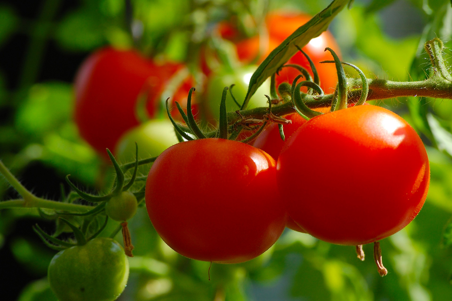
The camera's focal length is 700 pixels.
Can I get the width of the ripe red tomato at pixel (354, 175) (centimetres)?
6.1
What's the distance to the green sepal at pixel (340, 83) from the camera position (centimetres)?
28.8
Please compare the tomato cluster at pixel (306, 182) and the small green tomato at pixel (236, 90) and say which is nearer to the camera.
tomato cluster
How long is the tomato cluster at pixel (306, 182), as best you can tell (centimetres)?
11.8
